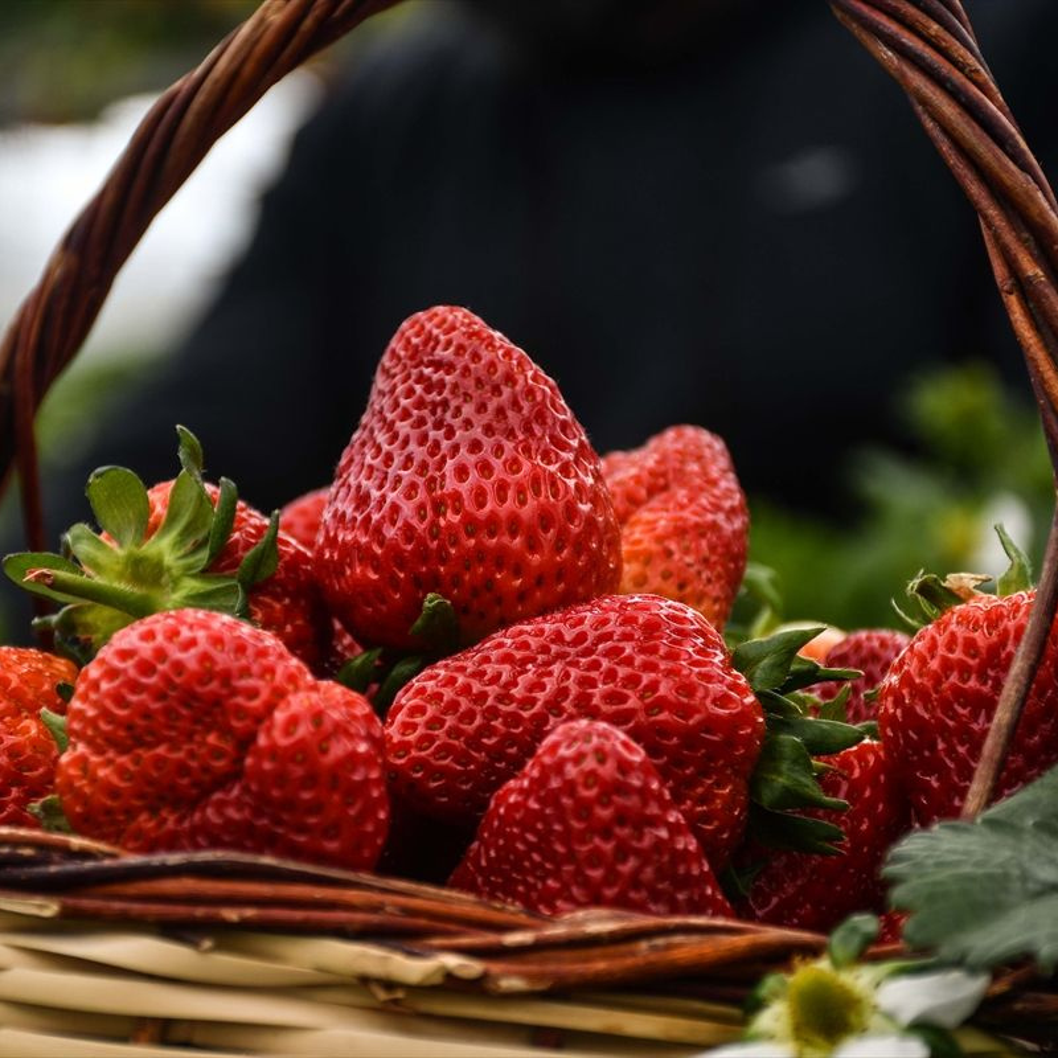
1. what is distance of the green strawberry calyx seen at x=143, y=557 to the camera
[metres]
0.348
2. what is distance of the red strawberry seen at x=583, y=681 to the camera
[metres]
0.325
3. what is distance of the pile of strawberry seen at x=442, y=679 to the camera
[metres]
0.330
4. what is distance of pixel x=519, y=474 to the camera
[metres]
0.347
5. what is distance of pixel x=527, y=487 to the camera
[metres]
0.346
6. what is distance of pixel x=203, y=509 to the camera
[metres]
0.349
